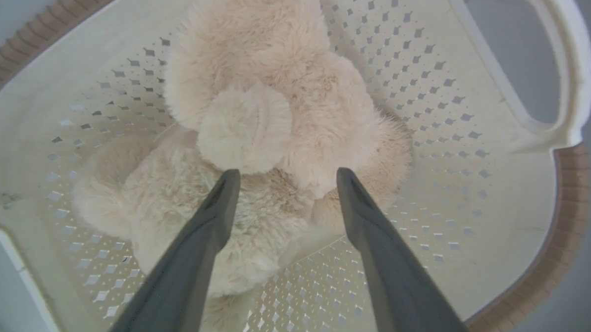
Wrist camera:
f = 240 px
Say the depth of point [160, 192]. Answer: approximately 137 millimeters
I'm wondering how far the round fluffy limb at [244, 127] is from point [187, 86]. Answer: approximately 48 millimeters
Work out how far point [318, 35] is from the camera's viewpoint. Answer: approximately 153 millimeters
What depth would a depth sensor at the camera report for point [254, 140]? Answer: approximately 127 millimeters
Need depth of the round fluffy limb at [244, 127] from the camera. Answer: approximately 125 millimeters
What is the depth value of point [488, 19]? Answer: approximately 256 millimeters
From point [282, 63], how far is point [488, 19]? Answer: approximately 271 millimeters
